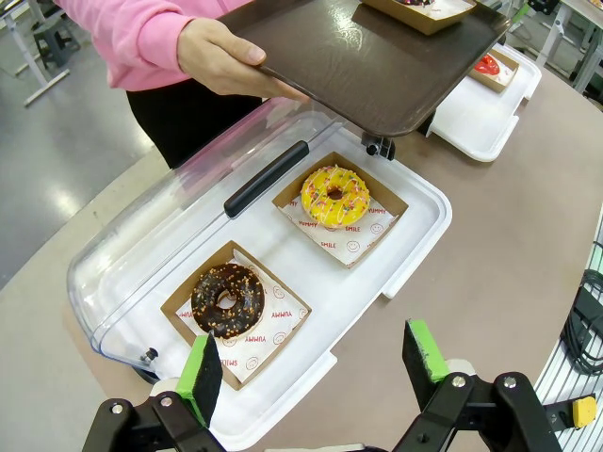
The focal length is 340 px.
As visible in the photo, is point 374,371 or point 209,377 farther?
point 374,371

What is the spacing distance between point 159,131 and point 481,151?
695 mm

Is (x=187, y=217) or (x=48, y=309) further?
(x=48, y=309)

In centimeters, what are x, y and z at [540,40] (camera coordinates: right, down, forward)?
(220.1, -175.3, 222.7)

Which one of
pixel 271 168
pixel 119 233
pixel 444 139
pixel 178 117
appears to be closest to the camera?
pixel 271 168

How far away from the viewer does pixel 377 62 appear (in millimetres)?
341

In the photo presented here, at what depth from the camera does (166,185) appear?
0.485 m

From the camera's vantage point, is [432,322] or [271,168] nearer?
[271,168]

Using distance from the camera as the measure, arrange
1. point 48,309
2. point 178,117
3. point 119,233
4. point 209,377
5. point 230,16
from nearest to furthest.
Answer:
point 209,377 < point 230,16 < point 119,233 < point 178,117 < point 48,309

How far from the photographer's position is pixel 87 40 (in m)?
2.489

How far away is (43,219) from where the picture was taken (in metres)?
1.565

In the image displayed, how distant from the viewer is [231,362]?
39.1cm

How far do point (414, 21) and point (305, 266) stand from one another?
35.6 centimetres

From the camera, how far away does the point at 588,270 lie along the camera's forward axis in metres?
0.574

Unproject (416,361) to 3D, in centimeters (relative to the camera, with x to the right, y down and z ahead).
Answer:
(4.2, 4.7, 11.3)

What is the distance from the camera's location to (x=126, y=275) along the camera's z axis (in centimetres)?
44.3

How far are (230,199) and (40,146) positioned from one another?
243.6cm

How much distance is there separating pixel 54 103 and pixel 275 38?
2.667m

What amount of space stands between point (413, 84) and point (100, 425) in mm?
371

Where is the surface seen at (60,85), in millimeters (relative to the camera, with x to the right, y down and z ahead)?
(-2012, -1214, 2162)

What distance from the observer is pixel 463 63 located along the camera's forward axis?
34.0 centimetres

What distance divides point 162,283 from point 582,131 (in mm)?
920

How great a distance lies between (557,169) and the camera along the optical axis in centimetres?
52.8
